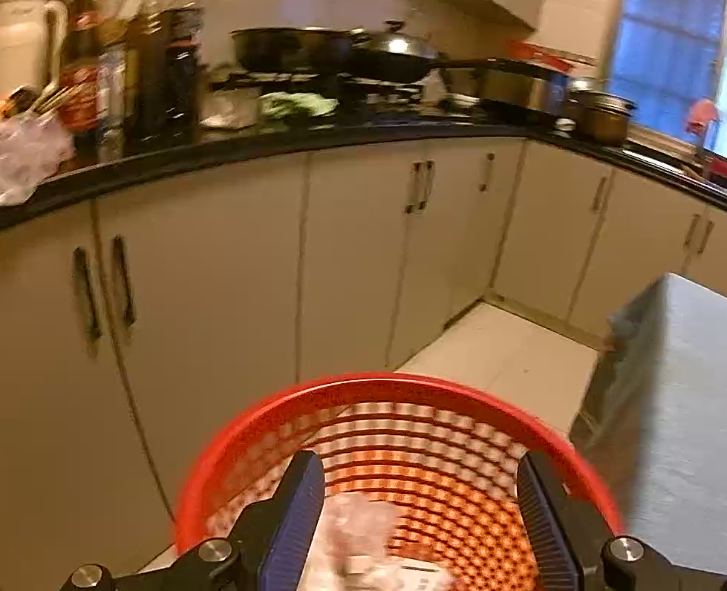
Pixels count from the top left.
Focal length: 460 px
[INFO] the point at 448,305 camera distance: 159.3 centimetres
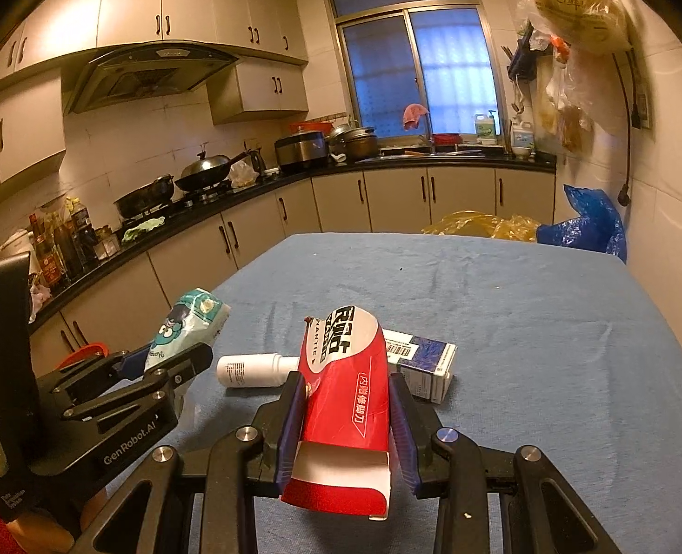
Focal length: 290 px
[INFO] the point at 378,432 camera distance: 9.2 centimetres
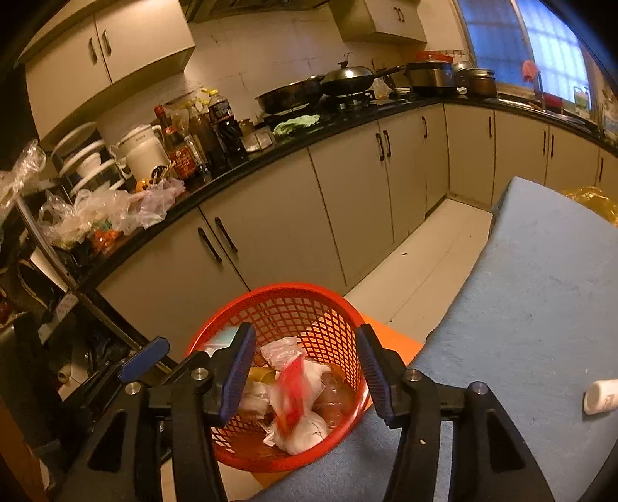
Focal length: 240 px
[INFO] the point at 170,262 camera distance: 59.1 centimetres
